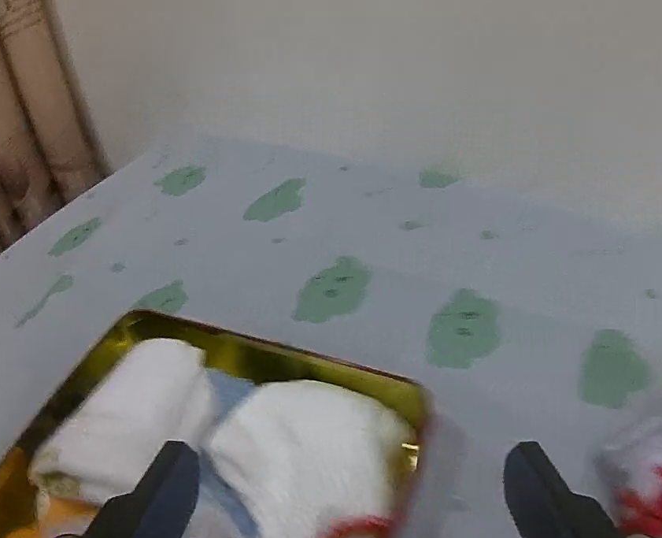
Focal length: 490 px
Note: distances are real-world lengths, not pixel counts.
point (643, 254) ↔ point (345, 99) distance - 29.6 cm
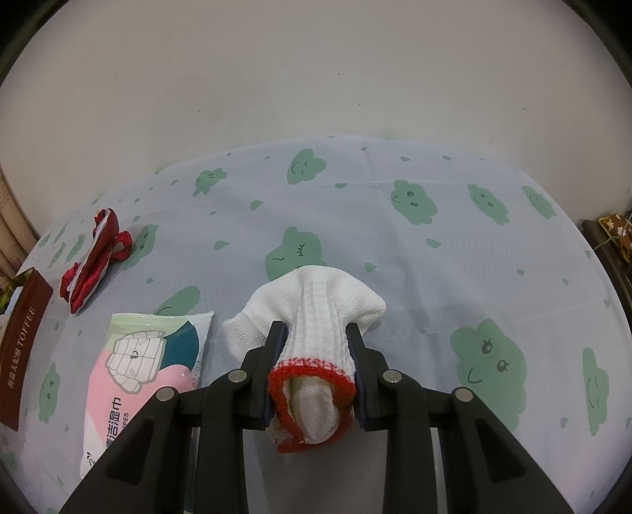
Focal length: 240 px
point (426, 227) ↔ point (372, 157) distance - 13.3 cm
